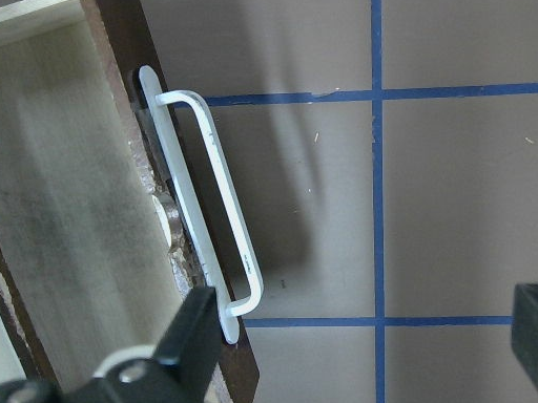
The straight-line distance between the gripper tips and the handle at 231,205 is 19.7 cm.
